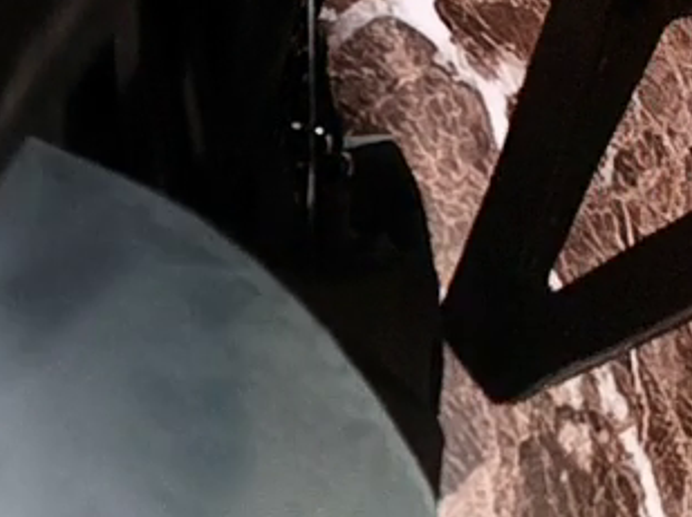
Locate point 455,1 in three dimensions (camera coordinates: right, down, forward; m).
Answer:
(0.026, -0.058, 0.167)

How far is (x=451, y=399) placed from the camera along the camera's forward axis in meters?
0.14

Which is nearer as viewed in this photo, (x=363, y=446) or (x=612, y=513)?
(x=363, y=446)

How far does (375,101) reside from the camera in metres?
0.15

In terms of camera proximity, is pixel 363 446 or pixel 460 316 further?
pixel 460 316

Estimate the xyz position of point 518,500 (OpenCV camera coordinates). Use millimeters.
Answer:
(34, 45, 139)

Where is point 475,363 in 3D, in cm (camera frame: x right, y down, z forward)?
(1.7, 1.4, 10.0)

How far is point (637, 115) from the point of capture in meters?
0.18

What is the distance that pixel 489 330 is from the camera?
3.93 inches

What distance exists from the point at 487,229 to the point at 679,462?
0.09 metres

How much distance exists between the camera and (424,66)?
0.517ft

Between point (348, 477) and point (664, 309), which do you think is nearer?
point (348, 477)

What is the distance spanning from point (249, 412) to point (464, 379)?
0.319 ft

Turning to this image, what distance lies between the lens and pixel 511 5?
0.17 m

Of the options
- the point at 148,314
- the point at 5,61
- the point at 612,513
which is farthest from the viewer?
the point at 612,513

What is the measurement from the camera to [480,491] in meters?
0.14

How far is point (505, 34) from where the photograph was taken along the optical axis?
0.17m

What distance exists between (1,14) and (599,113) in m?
0.09

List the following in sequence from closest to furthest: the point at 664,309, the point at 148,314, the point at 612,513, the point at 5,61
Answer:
1. the point at 5,61
2. the point at 148,314
3. the point at 664,309
4. the point at 612,513

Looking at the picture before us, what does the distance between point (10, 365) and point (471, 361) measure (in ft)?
0.22

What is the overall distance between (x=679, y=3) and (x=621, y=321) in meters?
0.05

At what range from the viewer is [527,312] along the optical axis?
0.318 feet
